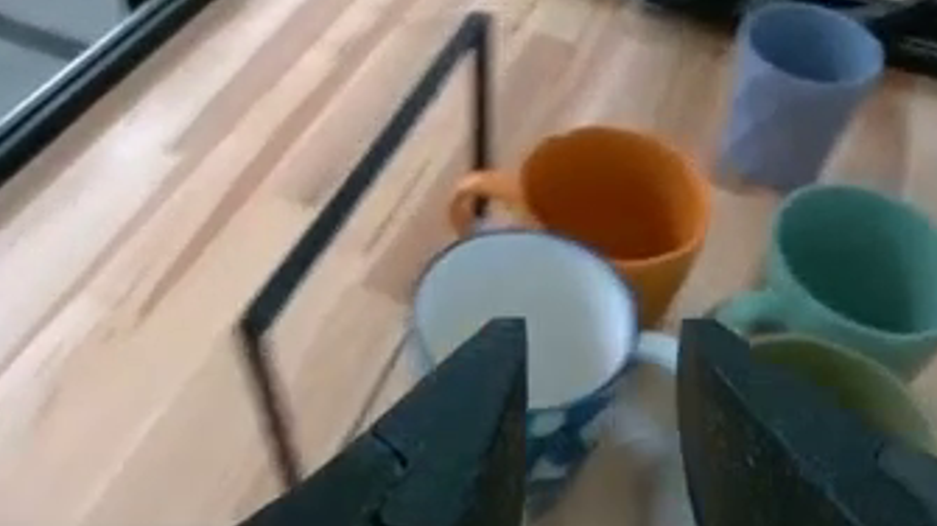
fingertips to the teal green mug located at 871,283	348 millimeters
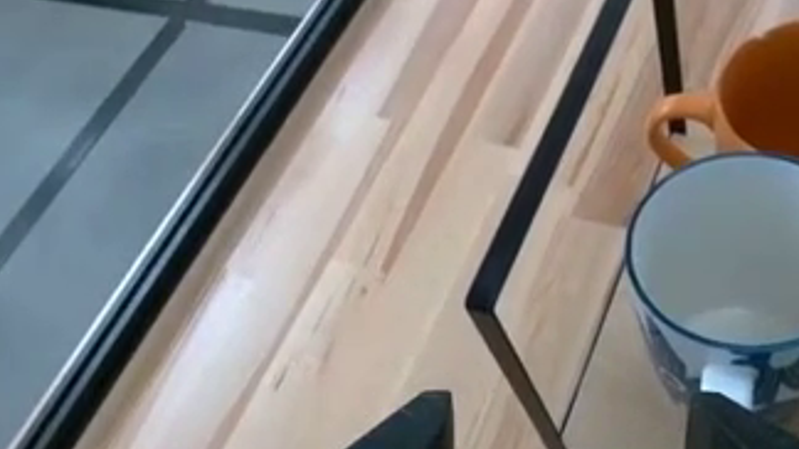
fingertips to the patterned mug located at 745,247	210 millimeters
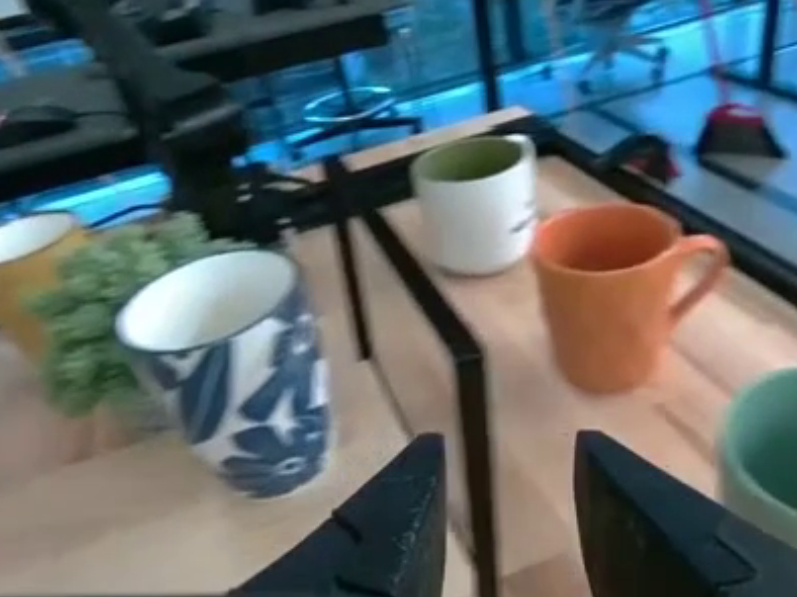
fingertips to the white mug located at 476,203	428 millimeters
